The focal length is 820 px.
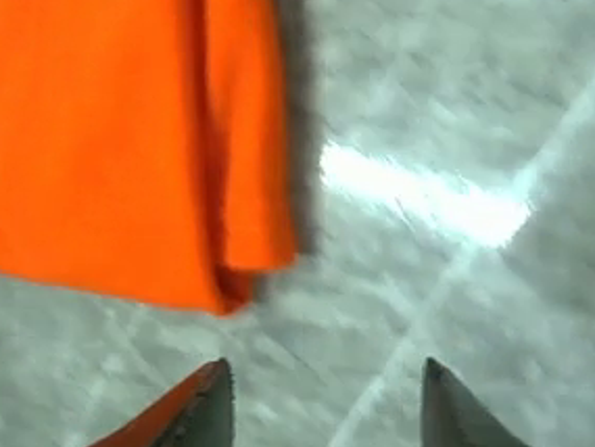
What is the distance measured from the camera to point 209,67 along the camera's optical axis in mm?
205

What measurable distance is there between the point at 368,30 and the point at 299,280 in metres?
0.068

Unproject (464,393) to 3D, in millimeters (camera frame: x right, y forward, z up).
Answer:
(26, 123, -26)

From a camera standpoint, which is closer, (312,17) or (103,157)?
(312,17)

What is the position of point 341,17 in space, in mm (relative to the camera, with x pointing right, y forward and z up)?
(11, 198, 49)

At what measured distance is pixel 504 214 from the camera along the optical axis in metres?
0.181

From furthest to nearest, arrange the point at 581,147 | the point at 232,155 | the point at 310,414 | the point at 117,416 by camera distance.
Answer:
the point at 117,416 → the point at 310,414 → the point at 232,155 → the point at 581,147

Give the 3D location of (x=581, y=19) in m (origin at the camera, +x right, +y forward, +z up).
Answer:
(0.057, 0.164, 0.041)

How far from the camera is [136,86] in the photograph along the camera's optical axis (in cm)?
21.3

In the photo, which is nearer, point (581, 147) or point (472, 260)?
point (581, 147)

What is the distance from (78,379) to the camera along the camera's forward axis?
0.293 meters

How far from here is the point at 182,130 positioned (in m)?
0.207

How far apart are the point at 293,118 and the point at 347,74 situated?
0.067 ft

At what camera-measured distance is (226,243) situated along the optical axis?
0.215 metres

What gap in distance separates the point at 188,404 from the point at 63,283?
0.479ft

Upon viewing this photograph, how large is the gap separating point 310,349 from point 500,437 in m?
0.123

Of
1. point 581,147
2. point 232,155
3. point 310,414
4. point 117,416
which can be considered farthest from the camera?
point 117,416

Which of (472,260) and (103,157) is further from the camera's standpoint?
(103,157)

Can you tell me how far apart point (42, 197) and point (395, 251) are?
10.7cm

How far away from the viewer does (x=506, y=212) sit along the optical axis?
181mm

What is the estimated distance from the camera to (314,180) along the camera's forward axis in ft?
0.696

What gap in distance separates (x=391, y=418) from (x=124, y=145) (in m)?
0.100

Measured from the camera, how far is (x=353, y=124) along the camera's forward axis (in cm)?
20.1
